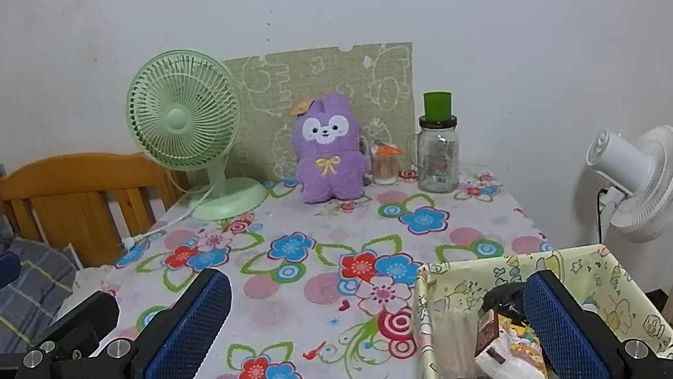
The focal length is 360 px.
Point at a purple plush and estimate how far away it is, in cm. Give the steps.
Pixel: (333, 168)
Edges: (296, 152), (358, 144)
Apparent size = sqrt((358 - 296)^2 + (152 - 144)^2) = 63 px
Real size ≈ 12.5 cm
Distance = focal length * real size / apparent size = 360 * 12.5 / 63 = 71.4 cm
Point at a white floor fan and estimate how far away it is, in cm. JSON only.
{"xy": [649, 173], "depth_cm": 62.5}
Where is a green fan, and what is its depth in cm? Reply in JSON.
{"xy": [183, 98], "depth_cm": 51.2}
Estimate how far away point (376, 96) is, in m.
0.756
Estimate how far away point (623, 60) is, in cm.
73.2
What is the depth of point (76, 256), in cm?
79.2
